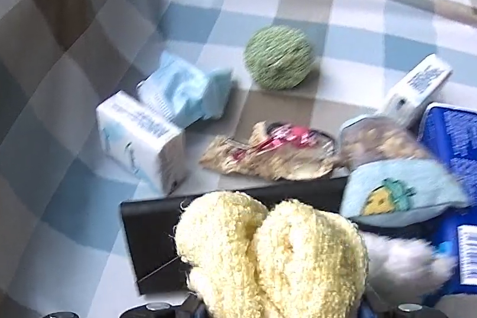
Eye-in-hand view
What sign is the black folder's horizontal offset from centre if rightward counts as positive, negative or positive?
negative
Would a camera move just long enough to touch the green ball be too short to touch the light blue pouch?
no
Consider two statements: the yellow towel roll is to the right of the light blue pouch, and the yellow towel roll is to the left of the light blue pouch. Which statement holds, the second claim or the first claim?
the second claim
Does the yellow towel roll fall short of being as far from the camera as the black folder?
yes
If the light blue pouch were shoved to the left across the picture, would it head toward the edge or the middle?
the middle
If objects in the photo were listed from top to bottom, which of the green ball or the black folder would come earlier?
the green ball
